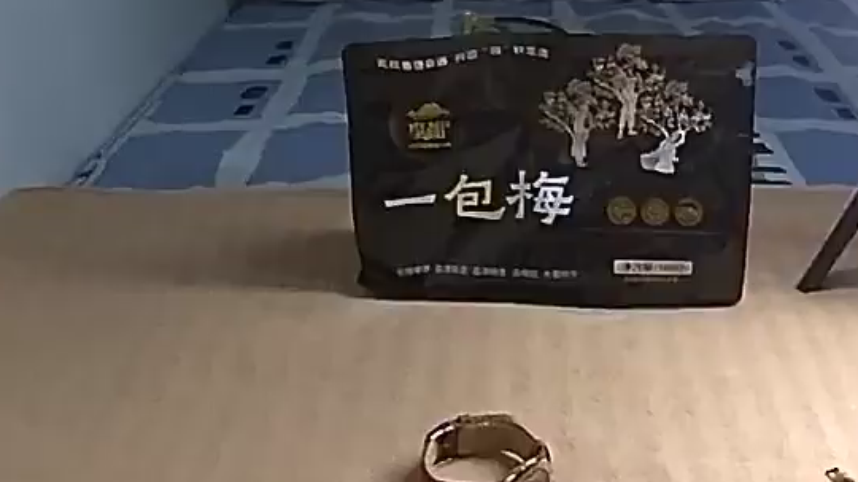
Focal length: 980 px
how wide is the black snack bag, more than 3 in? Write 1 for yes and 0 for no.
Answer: 1
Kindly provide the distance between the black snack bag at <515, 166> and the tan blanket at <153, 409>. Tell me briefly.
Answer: That's roughly 10 in.
